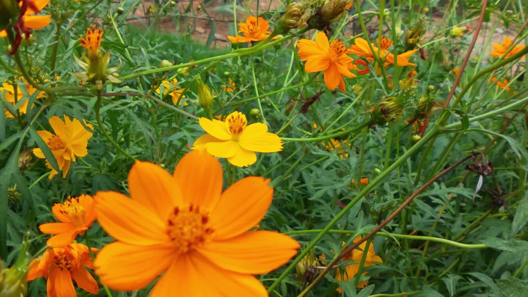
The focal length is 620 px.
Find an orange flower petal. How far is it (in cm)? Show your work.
Pixel: (252, 252)
Edges: (203, 255), (299, 246)
Span in the image = sqrt((299 - 203)**2 + (255 - 246)**2) = 96 px
True span ~ 2.8 cm
Depth = focal length * true span / span in the image = 620 * 2.8 / 96 = 18.1 cm
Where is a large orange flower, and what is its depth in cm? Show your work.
Pixel: (189, 231)
Edges: (101, 225), (299, 246)
Span in the image = sqrt((299 - 101)**2 + (246 - 225)**2) = 199 px
True span ~ 5.8 cm
Depth = focal length * true span / span in the image = 620 * 5.8 / 199 = 18.1 cm
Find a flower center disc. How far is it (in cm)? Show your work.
Pixel: (188, 227)
Edges: (182, 207), (194, 249)
Span in the image = sqrt((194 - 182)**2 + (249 - 207)**2) = 44 px
True span ~ 1.3 cm
Depth = focal length * true span / span in the image = 620 * 1.3 / 44 = 18.3 cm
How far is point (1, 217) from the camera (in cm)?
23.6
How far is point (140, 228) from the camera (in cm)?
17.5
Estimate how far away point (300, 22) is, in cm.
25.7
